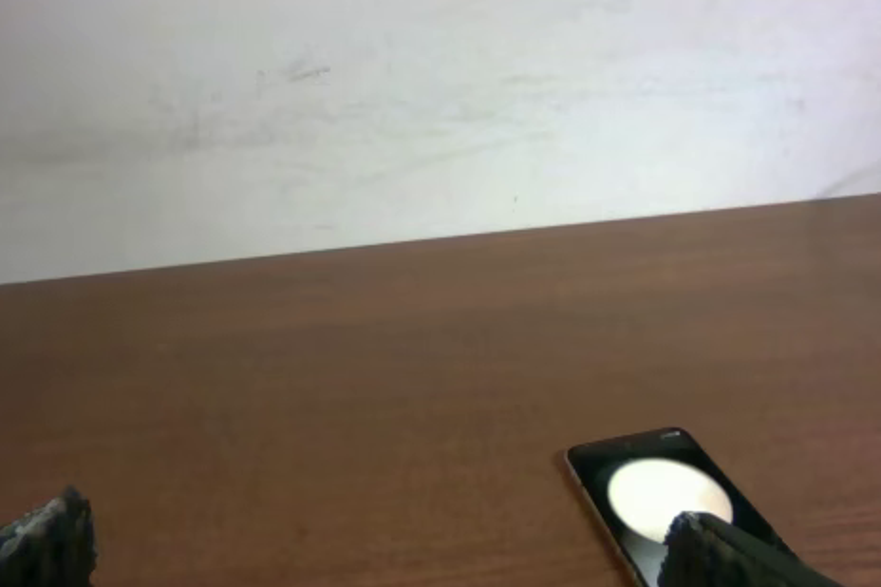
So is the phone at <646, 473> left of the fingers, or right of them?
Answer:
Right.
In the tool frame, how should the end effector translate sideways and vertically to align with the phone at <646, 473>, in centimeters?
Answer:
13.4 centimeters right, 14.1 centimeters down.
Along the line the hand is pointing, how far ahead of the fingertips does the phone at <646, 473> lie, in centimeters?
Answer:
18.4 centimeters.
